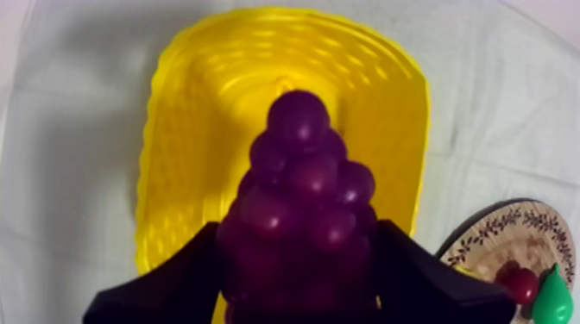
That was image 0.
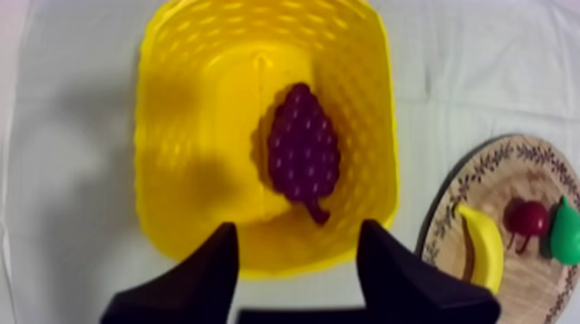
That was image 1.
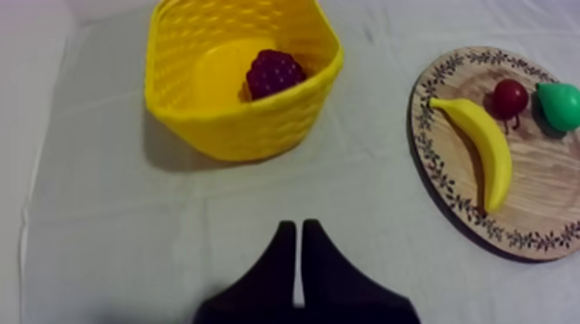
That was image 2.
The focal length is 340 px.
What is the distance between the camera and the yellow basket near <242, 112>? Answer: About 27.0 centimeters
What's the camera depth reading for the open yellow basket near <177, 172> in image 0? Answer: About 25.8 centimeters
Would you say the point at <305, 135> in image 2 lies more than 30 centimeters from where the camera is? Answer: Yes
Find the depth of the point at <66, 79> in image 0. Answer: About 29.7 centimeters
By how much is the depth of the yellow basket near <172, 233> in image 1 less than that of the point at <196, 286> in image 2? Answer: 6.5 centimeters
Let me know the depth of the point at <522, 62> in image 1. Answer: About 37.6 centimeters
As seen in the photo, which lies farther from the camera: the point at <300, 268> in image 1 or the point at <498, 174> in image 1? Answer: The point at <498, 174> in image 1
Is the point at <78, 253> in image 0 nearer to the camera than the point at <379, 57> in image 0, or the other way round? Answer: The point at <379, 57> in image 0
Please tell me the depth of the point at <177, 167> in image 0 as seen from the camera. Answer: About 25.7 centimeters
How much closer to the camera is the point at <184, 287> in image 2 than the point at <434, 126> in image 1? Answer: 4.8 centimeters
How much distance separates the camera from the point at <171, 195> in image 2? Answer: About 36.2 centimeters
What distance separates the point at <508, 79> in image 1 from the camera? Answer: About 37.2 centimeters
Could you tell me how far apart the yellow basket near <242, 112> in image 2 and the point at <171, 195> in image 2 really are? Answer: About 15.4 centimeters
